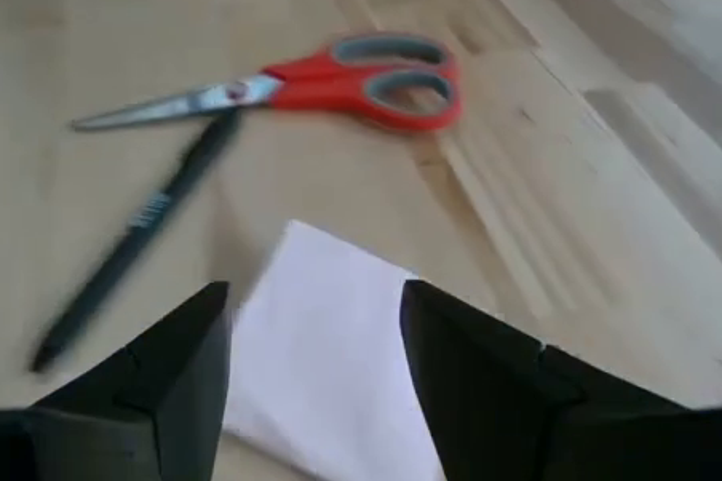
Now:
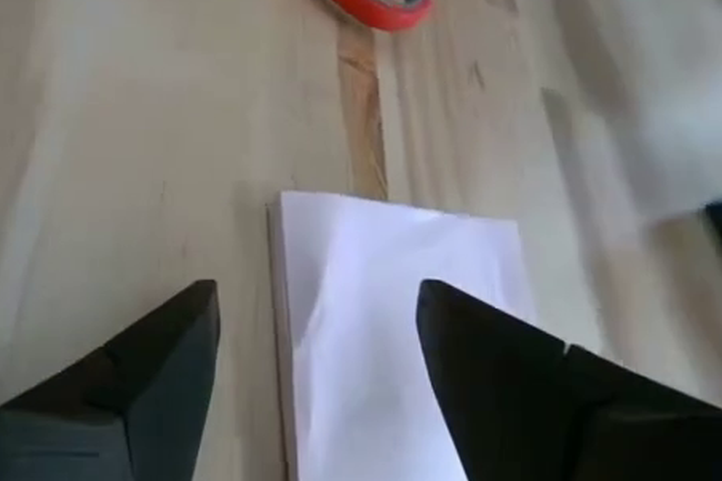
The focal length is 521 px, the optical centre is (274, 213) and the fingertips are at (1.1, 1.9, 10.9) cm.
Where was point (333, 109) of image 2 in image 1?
[429, 201]
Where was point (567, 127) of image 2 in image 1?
[621, 109]
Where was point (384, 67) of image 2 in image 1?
[450, 152]
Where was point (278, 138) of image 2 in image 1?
[404, 238]
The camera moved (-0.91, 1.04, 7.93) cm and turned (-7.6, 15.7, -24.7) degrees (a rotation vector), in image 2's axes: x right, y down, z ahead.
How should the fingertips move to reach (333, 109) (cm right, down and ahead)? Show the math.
Match in image 1: (429, 201)
Lens distortion: small
With the camera's turn undone = (429, 201) rotated by (7.6, -15.7, 24.7) degrees = (292, 169)
Parallax in y = 169 - 109 = 60 px
Pixels from centre = 169 - 213 = -44 px
Depth = (focal length × move down - pixels from centre × move ahead) / parallax = (521 × 1.04 - (-44) × 7.93) / 60 = (541.84 - (-348.92)) / 60 = 890.76 / 60 = 14.8 cm
Right of the camera = (x - centre x) × depth / focal length = (333 - 274) × 14.8 / 521 = 1.7 cm
Down from the camera = (y - centre y) × depth / focal length = (109 - 213) × 14.8 / 521 = -3.0 cm
Offset = (right, down, depth) - fingertips = (1.7, -3.0, 14.8) - (1.1, 1.9, 10.9) = (0.6, -4.9, 3.9) cm
If I closed now, would that point be between the fingertips? no
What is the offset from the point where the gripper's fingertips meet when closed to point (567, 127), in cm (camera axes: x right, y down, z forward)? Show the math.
Match in image 1: (621, 109)
Lens distortion: small
With the camera's turn undone = (621, 109) rotated by (7.6, -15.7, 24.7) degrees = (473, 166)
Parallax in x = 473 - 567 = -94 px
Pixels from centre = 473 - 274 = 199 px
Depth = (focal length × move right - pixels from centre × move ahead) / parallax = (521 × (-0.91) - 199 × 7.93) / (-94) = (-474.11 - 1578.07) / (-94) = -2052.18 / (-94) = 21.8 cm
Right of the camera ≈ 12.4 cm
Down from the camera ≈ -3.7 cm
Offset = (right, down, depth) - fingertips = (12.4, -3.7, 21.8) - (1.1, 1.9, 10.9) = (11.3, -5.6, 10.9) cm
If I closed now, would that point be between the fingertips? no
